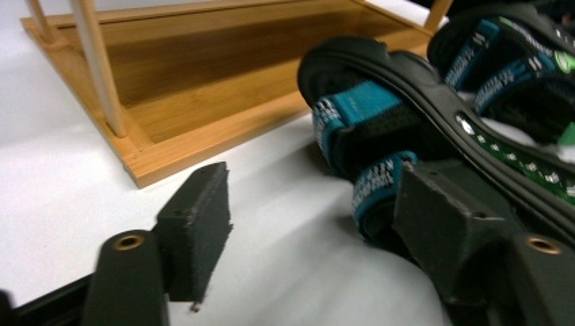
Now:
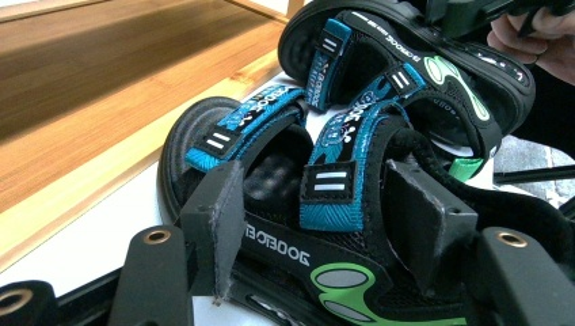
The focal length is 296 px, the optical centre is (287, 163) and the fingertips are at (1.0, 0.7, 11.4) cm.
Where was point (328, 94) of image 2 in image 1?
[466, 77]
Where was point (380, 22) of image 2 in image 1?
[522, 26]
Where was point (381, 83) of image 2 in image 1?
[518, 65]
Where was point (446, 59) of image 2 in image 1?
[572, 55]
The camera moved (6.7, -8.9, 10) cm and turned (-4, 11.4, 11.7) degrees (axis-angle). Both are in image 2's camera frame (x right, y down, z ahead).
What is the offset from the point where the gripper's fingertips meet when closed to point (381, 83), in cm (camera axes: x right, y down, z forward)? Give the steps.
Same point in image 1: (518, 65)
Lens distortion: small
Corrected for the turn = (518, 65) rotated by (4, -11.4, -11.7) degrees = (417, 19)
Parallax in y = 19 - 83 = -64 px
Pixels from centre = 19 - 163 = -144 px
Depth = (focal length × move down - pixels from centre × move ahead) / parallax = (296 × (-8.9) - (-144) × 10) / (-64) = (-2634.4 - (-1440)) / (-64) = -1194.4 / (-64) = 18.7 cm
Right of the camera = (x - centre x) × depth / focal length = (381 - 287) × 18.7 / 296 = 5.9 cm
Down from the camera = (y - centre y) × depth / focal length = (83 - 163) × 18.7 / 296 = -5.1 cm
From the fingertips = (right, down, depth) - fingertips = (5.9, -5.1, 18.7) - (1.0, 0.7, 11.4) = (4.9, -5.8, 7.3) cm
Between the fingers? no
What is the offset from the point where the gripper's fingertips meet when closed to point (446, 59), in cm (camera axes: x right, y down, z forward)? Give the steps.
Same point in image 1: (572, 55)
Lens distortion: small
Corrected for the turn = (572, 55) rotated by (4, -11.4, -11.7) degrees = (458, 4)
Parallax in y = 4 - 59 = -55 px
Pixels from centre = 4 - 163 = -159 px
Depth = (focal length × move down - pixels from centre × move ahead) / parallax = (296 × (-8.9) - (-159) × 10) / (-55) = (-2634.4 - (-1590)) / (-55) = -1044.4 / (-55) = 19.0 cm
Right of the camera ≈ 10.4 cm
Down from the camera ≈ -6.7 cm
From the fingertips = (right, down, depth) - fingertips = (10.4, -6.7, 19.0) - (1.0, 0.7, 11.4) = (9.4, -7.4, 7.6) cm
Between the fingers? no
